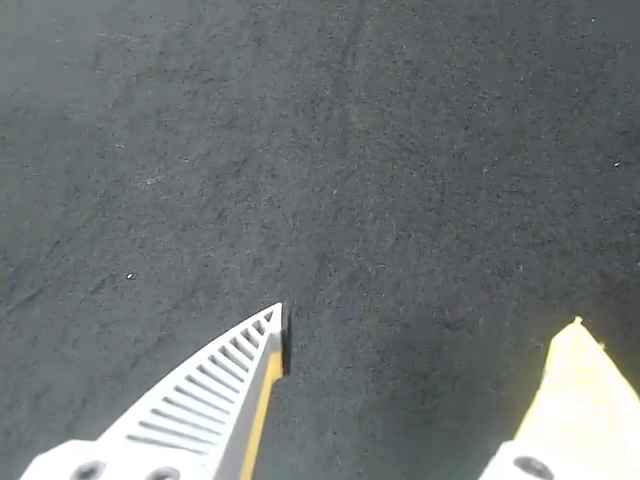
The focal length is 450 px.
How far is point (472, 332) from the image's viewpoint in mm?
191

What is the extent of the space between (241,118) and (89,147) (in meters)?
0.08

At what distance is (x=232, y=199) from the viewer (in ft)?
0.73

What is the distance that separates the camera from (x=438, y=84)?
0.772 feet

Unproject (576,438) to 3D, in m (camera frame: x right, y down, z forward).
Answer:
(0.050, 0.038, 0.085)

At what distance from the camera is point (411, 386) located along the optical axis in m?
0.19

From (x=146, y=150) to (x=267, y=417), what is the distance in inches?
5.68

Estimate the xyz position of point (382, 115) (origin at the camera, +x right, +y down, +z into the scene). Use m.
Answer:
(0.037, -0.060, 0.231)

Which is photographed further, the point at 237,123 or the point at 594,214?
the point at 237,123

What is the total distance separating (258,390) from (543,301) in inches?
5.68

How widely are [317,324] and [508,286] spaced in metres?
0.08

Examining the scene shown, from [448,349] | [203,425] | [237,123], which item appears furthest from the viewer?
[237,123]

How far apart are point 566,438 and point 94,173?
0.746ft

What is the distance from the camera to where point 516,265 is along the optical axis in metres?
0.20

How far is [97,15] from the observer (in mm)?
270

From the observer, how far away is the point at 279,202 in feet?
0.72

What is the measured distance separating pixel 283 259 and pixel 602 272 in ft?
0.45

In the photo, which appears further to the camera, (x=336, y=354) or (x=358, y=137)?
(x=358, y=137)

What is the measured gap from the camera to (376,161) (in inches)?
8.75

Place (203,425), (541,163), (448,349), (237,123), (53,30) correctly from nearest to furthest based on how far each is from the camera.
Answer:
(203,425) → (448,349) → (541,163) → (237,123) → (53,30)

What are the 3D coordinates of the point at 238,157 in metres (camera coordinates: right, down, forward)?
(-0.036, -0.039, 0.230)

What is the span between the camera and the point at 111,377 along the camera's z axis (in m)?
0.20

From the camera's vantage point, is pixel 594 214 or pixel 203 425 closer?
pixel 203 425
